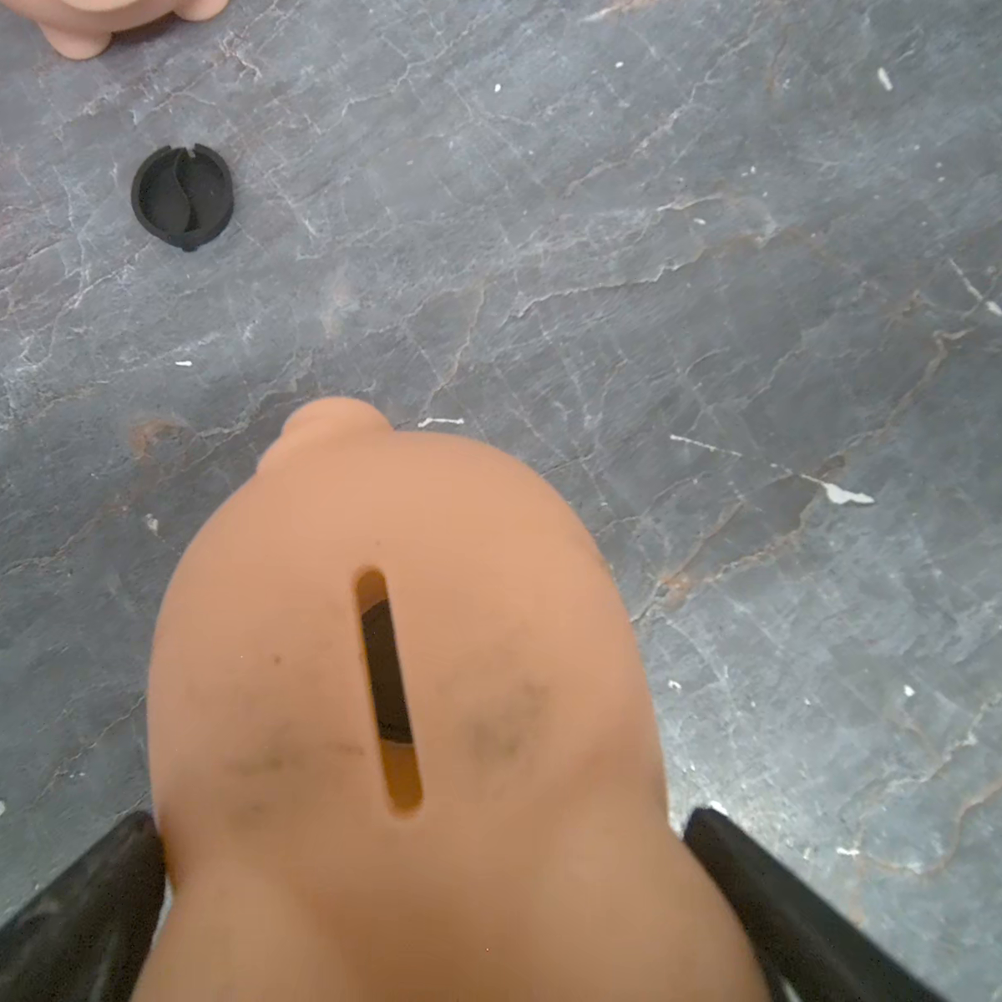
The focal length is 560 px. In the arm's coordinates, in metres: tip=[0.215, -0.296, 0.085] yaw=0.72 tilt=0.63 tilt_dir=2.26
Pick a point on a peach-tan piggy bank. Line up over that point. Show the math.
Peach-tan piggy bank: at (405, 694)
Spot straight below the gripper: (420, 823)
Error right in the image ≈ -0.002 m
Error up in the image ≈ 0.022 m
Image right, in the arm's axes = (cos(yaw), sin(yaw)) = (cos(0.72), sin(0.72)) = (0.752, 0.659)
Image up, in the arm's axes = (-sin(yaw), cos(yaw)) = (-0.659, 0.752)
Move = error right × image right + error up × image up = -0.002 × (0.752, 0.659) + 0.022 × (-0.659, 0.752) = (-0.016, 0.015) m
Target = tip + move = (0.215, -0.296) + (-0.016, 0.015) = (0.199, -0.281) m
Distance to move = √((-0.016)² + 0.015²) = 0.022 m
Lined up already (within 0.02 m)? 0.022 ≥ 0.02, so no
